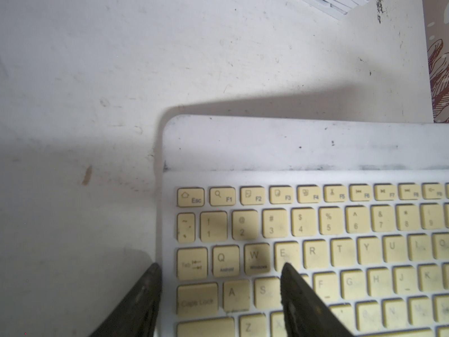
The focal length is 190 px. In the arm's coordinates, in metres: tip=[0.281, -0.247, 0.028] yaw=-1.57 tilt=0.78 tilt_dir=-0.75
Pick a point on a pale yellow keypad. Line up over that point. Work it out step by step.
Pale yellow keypad: at (281, 193)
Going straight down, the gripper lands at: (219, 272)
Error right in the picture ≈ 0.028 m
Error up in the picture ≈ 0.037 m
Picture right, in the arm's axes = (cos(yaw), sin(yaw)) = (cos(-1.57), sin(-1.57)) = (0.001, -1.000)
Picture up, in the arm's axes = (-sin(yaw), cos(yaw)) = (1.000, 0.001)
Move = error right × picture right + error up × picture up = 0.028 × (0.001, -1.000) + 0.037 × (1.000, 0.001) = (0.037, -0.028) m
New position = tip + move = (0.281, -0.247) + (0.037, -0.028) = (0.318, -0.275) m
Length of the move = √(0.037² + (-0.028)²) = 0.046 m
Lined up already (within 0.02 m)? 0.046 ≥ 0.02, so no
